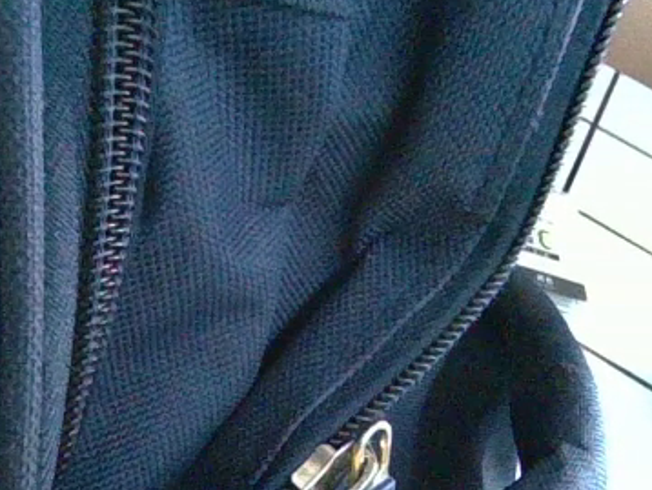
1. i need the depth for the spot at (285, 310)
[cm] Reply in plain English.
The camera sees the spot at (285, 310) at a depth of 9.9 cm.
2. Is the spot at (376, 392) out past 18 cm from the camera?
no
3. Depth of the spot at (643, 337) from the viewer? [cm] Reply in plain English.
The spot at (643, 337) lies at roughly 38.3 cm from the camera.
4. how far away is the spot at (301, 296) from the camera in this shot
[cm] Reply in plain English.
From the lens, the spot at (301, 296) is about 10.0 cm away.
5. Say the depth of the spot at (346, 447). [cm] Reply in plain English.
Measured from the camera, the spot at (346, 447) is 9.9 cm away.
6. In three-dimensional space, how far apart are the spot at (159, 365) and the spot at (153, 388)? [cm] Reply in plain English.
The estimated distance from the spot at (153, 388) to the spot at (159, 365) is 0.3 cm.
7. depth from camera for the spot at (159, 365)
[cm] Reply in plain English.
Seen from the camera, the spot at (159, 365) lies at a depth of 8.7 cm.
